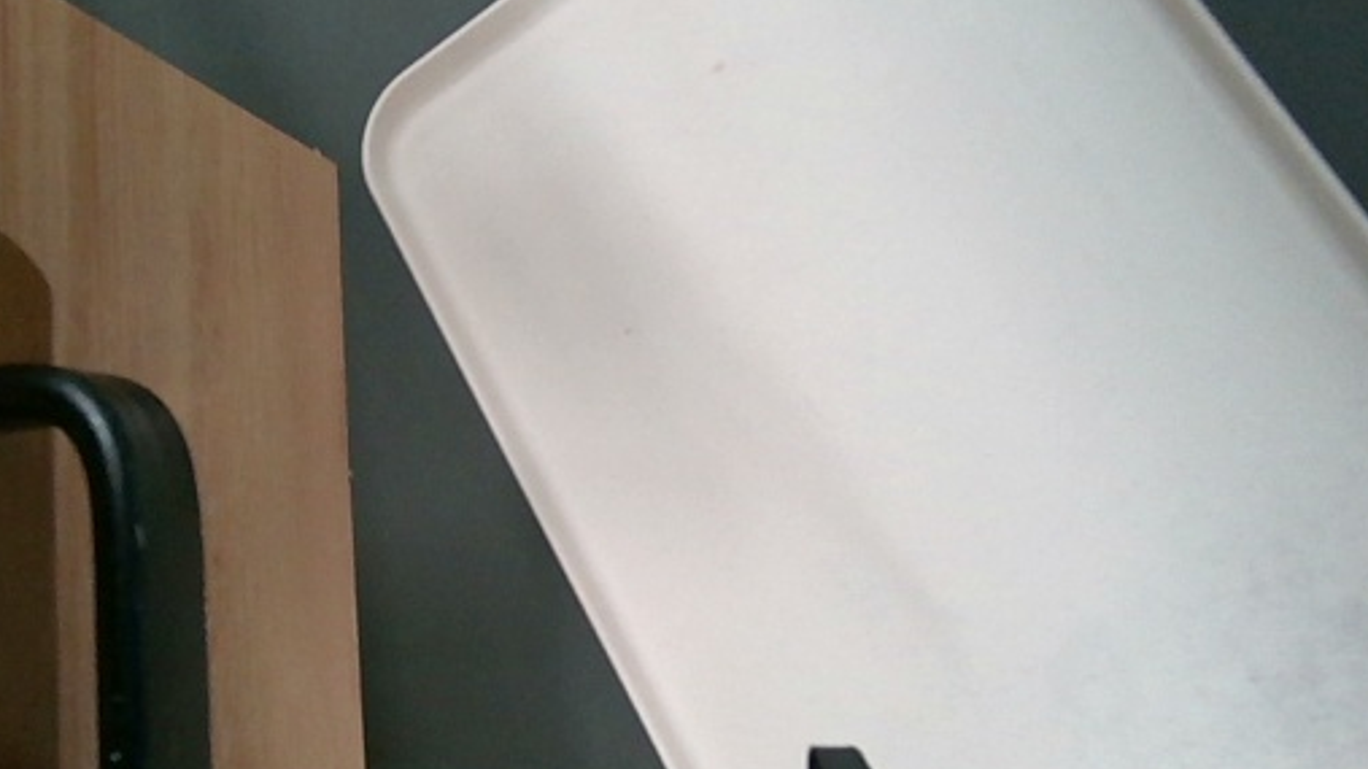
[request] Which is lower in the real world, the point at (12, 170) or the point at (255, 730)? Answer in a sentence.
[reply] It's the point at (255, 730).
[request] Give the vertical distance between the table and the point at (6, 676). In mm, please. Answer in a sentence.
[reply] Its height is 255 mm.
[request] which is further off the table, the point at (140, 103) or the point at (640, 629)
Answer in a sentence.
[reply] The point at (140, 103) is higher.
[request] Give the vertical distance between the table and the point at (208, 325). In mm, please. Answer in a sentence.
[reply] It's 185 mm up.
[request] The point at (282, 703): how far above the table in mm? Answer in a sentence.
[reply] Its height is 178 mm.
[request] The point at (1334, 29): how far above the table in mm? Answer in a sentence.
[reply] Its height is 0 mm.
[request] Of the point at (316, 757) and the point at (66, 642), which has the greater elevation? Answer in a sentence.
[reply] It's the point at (66, 642).
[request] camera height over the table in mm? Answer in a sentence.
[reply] The camera is at 370 mm.
